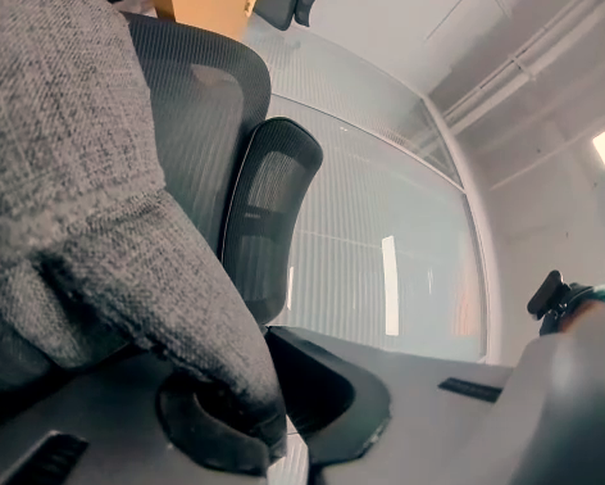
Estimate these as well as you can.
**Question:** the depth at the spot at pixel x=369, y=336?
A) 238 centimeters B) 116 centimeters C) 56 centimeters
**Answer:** C) 56 centimeters

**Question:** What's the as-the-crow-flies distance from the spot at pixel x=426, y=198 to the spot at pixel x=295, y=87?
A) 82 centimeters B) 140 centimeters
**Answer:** A) 82 centimeters

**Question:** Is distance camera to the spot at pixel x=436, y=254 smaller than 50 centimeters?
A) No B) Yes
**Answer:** A) No

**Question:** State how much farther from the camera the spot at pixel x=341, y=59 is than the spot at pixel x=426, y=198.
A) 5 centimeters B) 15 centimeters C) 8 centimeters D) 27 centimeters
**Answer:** B) 15 centimeters

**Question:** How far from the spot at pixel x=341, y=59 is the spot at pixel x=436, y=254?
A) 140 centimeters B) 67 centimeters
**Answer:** A) 140 centimeters

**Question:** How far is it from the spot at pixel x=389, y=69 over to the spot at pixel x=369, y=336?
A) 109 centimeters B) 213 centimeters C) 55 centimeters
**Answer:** B) 213 centimeters

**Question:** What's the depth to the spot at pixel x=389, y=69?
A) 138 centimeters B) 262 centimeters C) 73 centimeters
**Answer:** A) 138 centimeters

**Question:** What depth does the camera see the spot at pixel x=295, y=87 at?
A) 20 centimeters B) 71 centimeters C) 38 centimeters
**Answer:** B) 71 centimeters

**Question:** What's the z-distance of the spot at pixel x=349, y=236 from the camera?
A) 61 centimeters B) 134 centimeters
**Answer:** A) 61 centimeters

